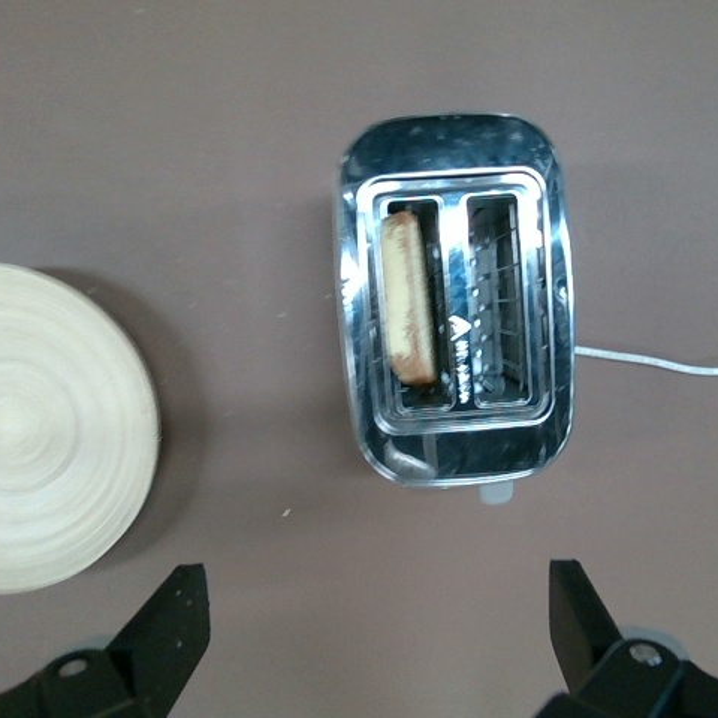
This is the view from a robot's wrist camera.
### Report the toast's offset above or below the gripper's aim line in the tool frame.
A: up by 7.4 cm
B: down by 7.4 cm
A

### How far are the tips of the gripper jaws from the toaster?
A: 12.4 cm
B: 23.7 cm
B

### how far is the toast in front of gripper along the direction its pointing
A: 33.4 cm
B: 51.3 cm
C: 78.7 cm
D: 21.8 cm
D

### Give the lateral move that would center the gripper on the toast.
Right by 0.8 cm

